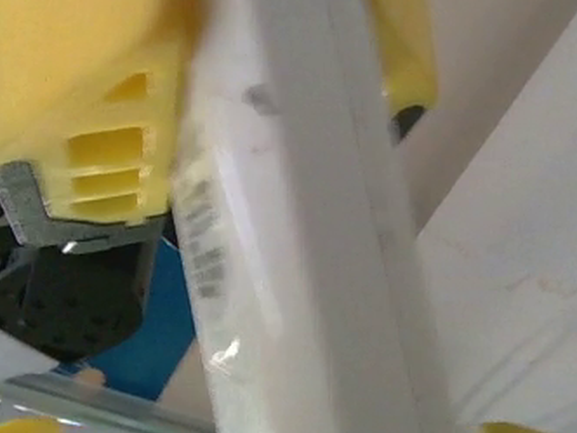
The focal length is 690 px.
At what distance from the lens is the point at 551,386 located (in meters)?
0.47

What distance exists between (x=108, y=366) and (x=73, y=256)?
55.7 centimetres

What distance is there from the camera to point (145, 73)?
0.244ft

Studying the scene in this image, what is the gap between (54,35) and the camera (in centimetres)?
7.2

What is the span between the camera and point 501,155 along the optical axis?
2.031 feet

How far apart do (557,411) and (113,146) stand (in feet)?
1.46

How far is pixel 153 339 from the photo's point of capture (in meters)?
0.75

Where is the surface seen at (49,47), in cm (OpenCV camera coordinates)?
(-2.6, -1.8, 7.3)

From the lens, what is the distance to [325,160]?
0.212 feet

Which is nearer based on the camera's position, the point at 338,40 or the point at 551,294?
the point at 338,40

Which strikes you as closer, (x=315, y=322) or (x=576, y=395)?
(x=315, y=322)

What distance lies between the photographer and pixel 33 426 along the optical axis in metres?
0.09

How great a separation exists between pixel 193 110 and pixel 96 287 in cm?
18.8

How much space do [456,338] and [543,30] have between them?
0.30m

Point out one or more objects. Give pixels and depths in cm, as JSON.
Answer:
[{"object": "remote", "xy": [296, 242], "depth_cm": 6.4}]

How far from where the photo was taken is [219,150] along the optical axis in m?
0.07

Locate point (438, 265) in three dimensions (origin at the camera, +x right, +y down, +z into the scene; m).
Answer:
(0.139, 0.045, 0.644)

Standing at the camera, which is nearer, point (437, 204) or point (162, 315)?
point (437, 204)
